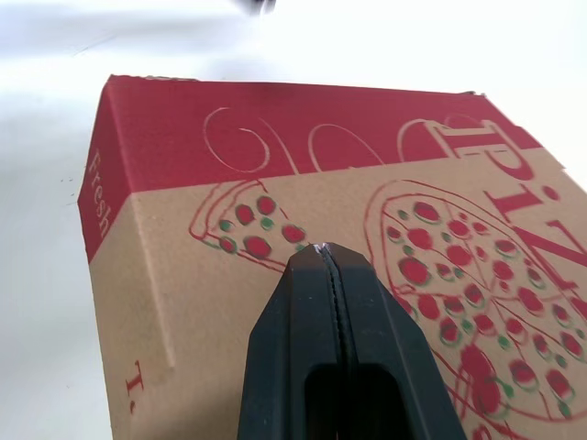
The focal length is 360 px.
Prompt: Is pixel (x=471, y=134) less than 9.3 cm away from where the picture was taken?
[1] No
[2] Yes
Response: 1

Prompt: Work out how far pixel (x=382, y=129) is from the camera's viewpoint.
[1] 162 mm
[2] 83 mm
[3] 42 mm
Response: 1

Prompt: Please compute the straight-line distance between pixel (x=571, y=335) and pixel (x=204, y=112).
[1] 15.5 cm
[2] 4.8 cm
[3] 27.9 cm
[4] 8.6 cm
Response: 1

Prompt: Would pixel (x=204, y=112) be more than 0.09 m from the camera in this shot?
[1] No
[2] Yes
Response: 2

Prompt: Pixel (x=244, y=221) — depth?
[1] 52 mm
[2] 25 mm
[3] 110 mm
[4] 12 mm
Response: 3

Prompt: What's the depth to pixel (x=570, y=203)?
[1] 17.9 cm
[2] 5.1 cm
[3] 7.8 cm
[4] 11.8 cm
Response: 1

